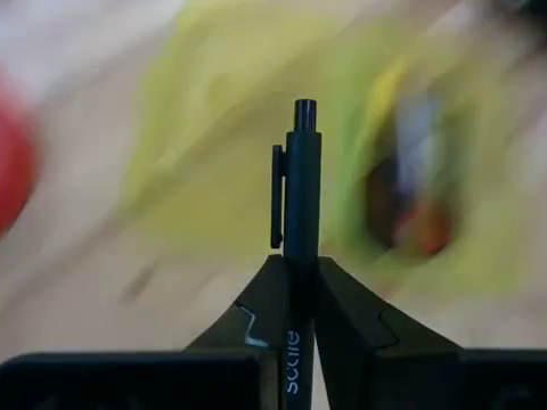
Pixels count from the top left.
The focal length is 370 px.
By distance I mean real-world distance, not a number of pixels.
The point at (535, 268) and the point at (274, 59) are 272 mm apart.
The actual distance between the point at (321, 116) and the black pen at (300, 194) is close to 213 mm.
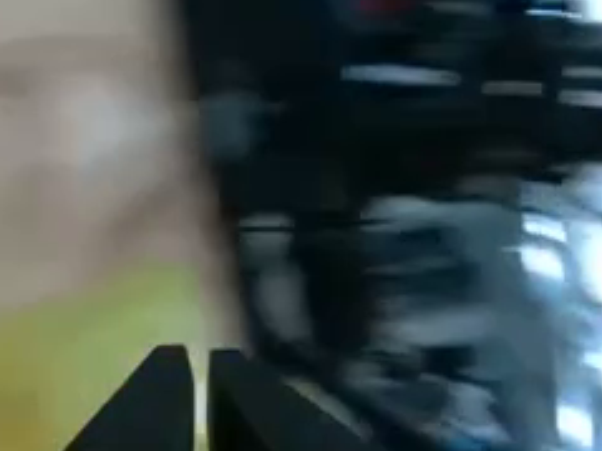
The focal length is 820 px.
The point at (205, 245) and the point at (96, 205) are 210 mm apart.
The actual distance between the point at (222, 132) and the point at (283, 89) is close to 66 mm.
